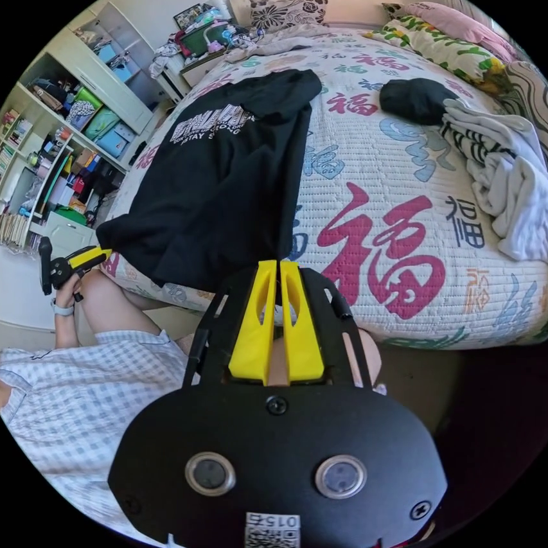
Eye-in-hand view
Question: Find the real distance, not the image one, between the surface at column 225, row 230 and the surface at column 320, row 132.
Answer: approximately 11.2 inches

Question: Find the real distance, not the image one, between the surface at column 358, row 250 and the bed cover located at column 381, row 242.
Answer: approximately 1.5 inches

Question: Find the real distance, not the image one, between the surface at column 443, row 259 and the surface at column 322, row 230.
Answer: approximately 7.7 inches

